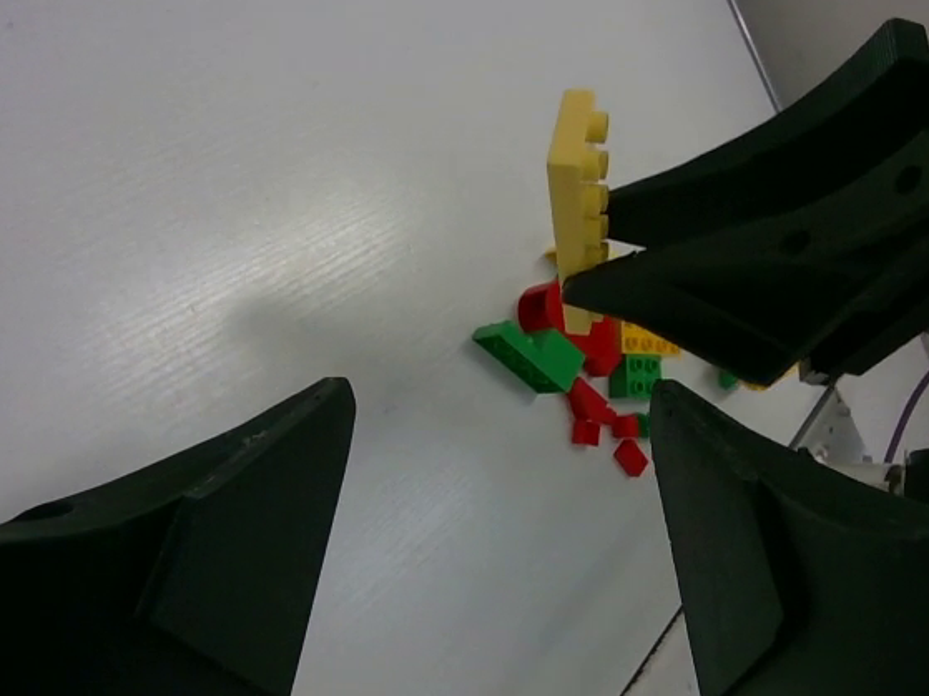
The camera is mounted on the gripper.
is the pale yellow lego located at <575, 160> down or up from the red lego located at <630, 459> in the photo? one word answer
Up

Horizontally speaking, does the red lego located at <630, 459> need to move left or right to be in the middle of the image?
Left

Suppose the gripper slides to the right. Is it moving toward the pale yellow lego located at <575, 160>?
Yes

If the gripper travels 0.1 m the way it's pointing, do its fingertips pass the point level with the red lego located at <630, 459>?
No

Okay, so there's the red lego located at <630, 459>. Is the pale yellow lego located at <575, 160> farther from the camera than that, or closer?
Closer

